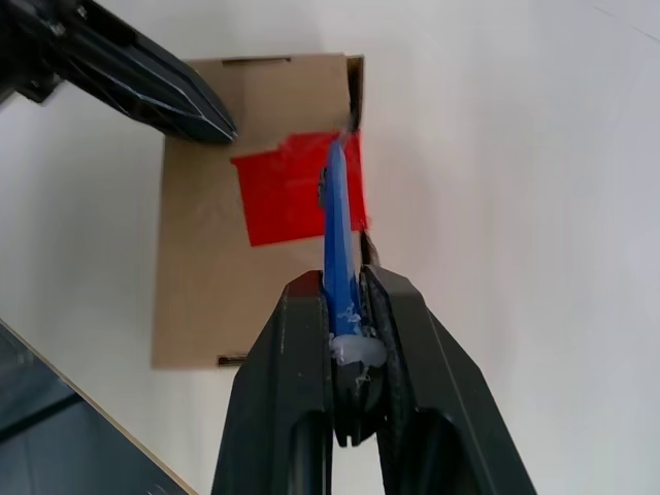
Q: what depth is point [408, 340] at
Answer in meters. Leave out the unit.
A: 0.065
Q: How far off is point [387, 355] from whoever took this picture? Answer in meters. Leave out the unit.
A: 0.067
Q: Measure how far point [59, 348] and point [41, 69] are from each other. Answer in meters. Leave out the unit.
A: 0.156
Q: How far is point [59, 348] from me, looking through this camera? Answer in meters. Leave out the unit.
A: 0.231
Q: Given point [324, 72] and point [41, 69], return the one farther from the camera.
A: point [324, 72]
